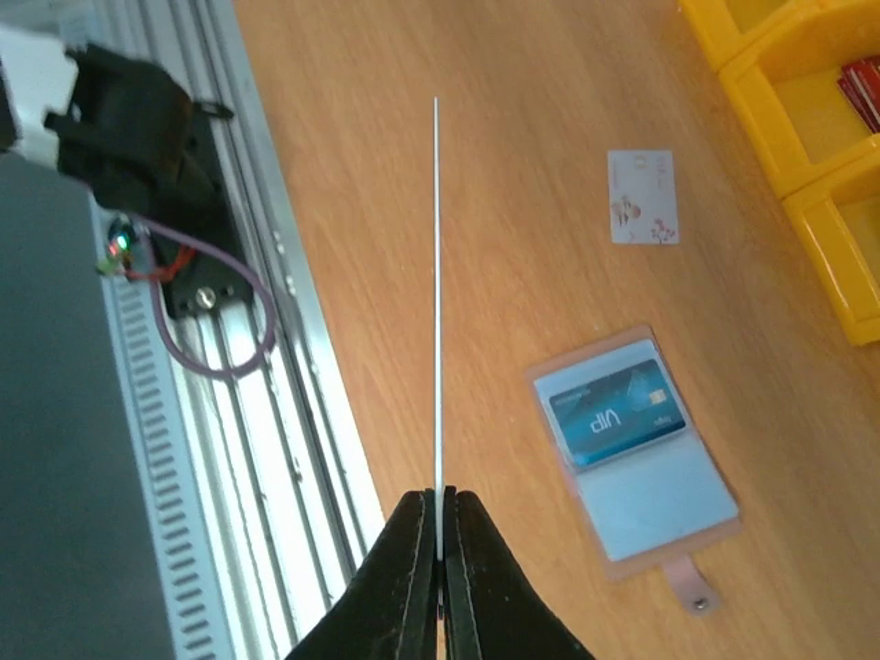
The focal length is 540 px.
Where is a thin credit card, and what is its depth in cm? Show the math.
Location: (622, 411)
Edge pixels: (562, 434), (670, 392)
Apparent span = √((670 − 562)² + (434 − 392)²) = 116 px
True span ≈ 8.5 cm
Distance from the camera = focal length × true span ÷ apparent span = 540 × 8.5 ÷ 116 = 39.6 cm
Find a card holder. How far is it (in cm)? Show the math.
Location: (649, 487)
Edge pixels: (588, 347), (704, 613)
Apparent span = √((704 − 588)² + (613 − 347)²) = 290 px
True span ≈ 19.8 cm
Distance from the camera = focal length × true span ÷ apparent span = 540 × 19.8 ÷ 290 = 36.9 cm
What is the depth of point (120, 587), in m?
0.393
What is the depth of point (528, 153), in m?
0.463
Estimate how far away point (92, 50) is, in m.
0.326
